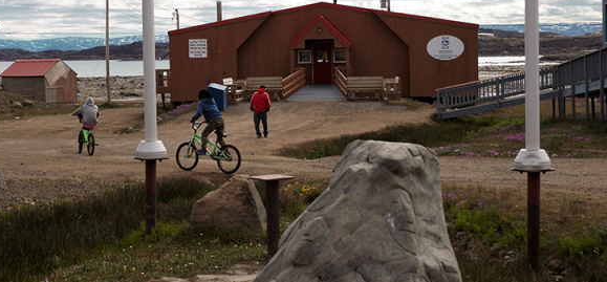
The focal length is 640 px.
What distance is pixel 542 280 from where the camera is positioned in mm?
6888

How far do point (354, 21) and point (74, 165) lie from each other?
20048 millimetres

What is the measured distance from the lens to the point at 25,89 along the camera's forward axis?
40419 millimetres

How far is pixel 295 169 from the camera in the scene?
14576 millimetres

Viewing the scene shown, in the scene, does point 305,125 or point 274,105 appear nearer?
point 305,125

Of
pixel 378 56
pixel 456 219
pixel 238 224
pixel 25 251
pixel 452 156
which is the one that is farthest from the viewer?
pixel 378 56

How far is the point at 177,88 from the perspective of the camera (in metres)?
33.3

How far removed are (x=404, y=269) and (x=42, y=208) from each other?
8.12 m

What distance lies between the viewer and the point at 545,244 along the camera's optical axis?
878 centimetres

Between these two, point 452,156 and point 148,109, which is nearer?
point 148,109

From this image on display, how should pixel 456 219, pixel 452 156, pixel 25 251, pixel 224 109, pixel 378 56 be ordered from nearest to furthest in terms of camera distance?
pixel 25 251 < pixel 456 219 < pixel 452 156 < pixel 224 109 < pixel 378 56

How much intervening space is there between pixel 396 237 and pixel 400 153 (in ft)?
1.74

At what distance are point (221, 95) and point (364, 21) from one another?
9470mm

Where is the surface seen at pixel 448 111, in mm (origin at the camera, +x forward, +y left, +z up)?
(25559, -5749, 1167)

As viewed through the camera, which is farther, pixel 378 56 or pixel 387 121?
pixel 378 56

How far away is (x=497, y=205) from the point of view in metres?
10.2

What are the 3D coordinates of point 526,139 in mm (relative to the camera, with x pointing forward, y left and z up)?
(7377, -2551, 12)

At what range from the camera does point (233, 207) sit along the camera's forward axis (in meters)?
8.60

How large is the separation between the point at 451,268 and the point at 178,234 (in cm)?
523

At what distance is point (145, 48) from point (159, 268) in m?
3.16

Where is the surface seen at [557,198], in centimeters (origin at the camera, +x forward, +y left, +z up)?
(1032, -405, -92)

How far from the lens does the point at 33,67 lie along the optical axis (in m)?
41.2

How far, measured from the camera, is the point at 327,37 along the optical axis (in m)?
31.7
